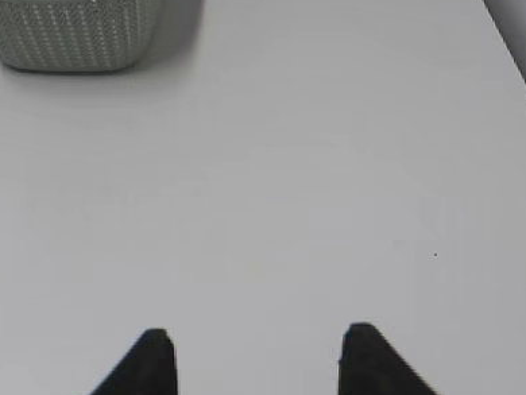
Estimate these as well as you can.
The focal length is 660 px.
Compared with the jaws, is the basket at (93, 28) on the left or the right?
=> left
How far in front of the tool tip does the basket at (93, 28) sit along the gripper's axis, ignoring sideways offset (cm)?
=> about 40.6 centimeters
